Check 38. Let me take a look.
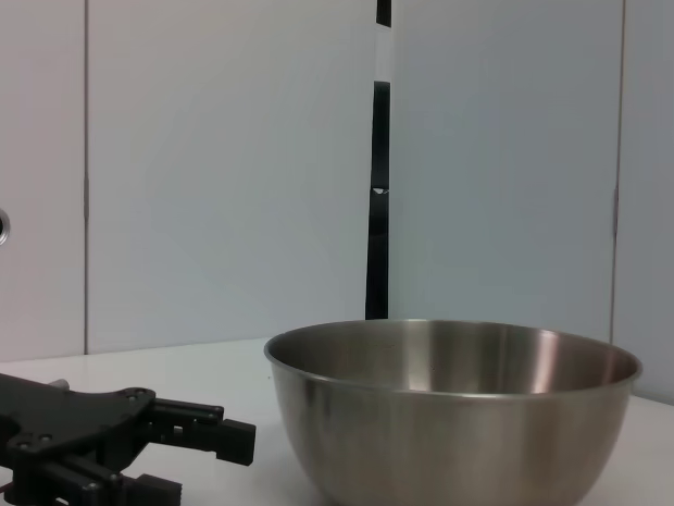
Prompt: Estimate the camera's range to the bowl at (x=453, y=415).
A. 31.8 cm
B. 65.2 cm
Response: A

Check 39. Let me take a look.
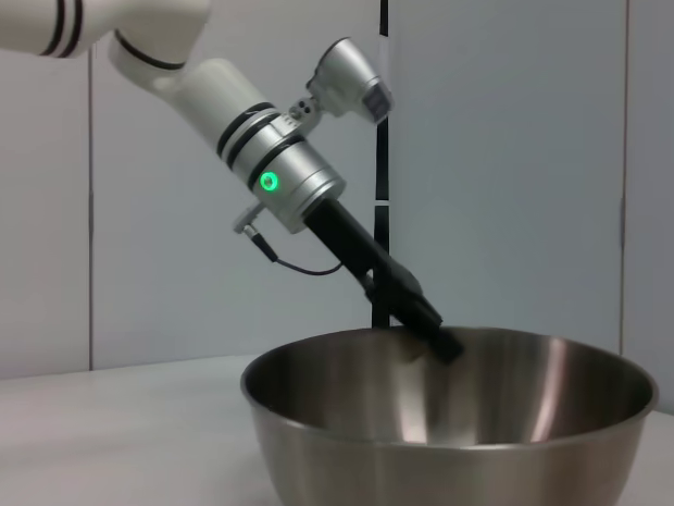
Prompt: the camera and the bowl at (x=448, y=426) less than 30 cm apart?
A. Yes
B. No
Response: B

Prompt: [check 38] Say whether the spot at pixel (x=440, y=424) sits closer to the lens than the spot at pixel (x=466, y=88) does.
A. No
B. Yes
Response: B

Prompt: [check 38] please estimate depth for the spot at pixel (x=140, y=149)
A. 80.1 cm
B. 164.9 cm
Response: A

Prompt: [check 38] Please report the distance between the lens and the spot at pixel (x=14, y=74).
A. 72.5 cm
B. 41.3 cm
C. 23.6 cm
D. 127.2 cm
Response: A

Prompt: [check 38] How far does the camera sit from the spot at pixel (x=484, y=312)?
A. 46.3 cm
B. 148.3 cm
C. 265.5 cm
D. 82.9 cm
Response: D

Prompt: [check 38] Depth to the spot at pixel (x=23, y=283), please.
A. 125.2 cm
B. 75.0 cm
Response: B

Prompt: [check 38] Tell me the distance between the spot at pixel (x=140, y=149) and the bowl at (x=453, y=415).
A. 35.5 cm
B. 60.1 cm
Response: B

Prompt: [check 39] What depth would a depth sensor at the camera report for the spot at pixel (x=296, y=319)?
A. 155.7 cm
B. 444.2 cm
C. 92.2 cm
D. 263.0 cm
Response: C

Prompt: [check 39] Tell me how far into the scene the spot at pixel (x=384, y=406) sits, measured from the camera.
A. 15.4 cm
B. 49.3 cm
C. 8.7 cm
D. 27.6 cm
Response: B

